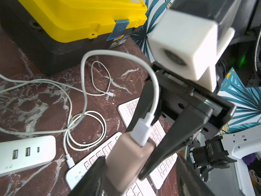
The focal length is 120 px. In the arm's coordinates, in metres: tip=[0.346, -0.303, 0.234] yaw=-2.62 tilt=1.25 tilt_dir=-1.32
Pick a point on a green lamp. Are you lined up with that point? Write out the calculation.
Green lamp: at (242, 60)
Spot straight below the gripper: (140, 160)
Offset right in the image ≈ 0.112 m
Offset up in the image ≈ 0.118 m
Image right, in the arm's axes = (cos(yaw), sin(yaw)) = (cos(-2.62), sin(-2.62)) = (-0.867, -0.498)
Image up, in the arm's axes = (-sin(yaw), cos(yaw)) = (0.498, -0.867)
Move = offset right · image right + offset up · image up = 0.112 · (-0.867, -0.498) + 0.118 · (0.498, -0.867) = (-0.038, -0.158) m
Target = tip + move = (0.346, -0.303) + (-0.038, -0.158) = (0.308, -0.461) m
Distance to move = √((-0.038)² + (-0.158)²) = 0.163 m
Lined up (within 0.02 m)? 0.163 ≥ 0.02, so no
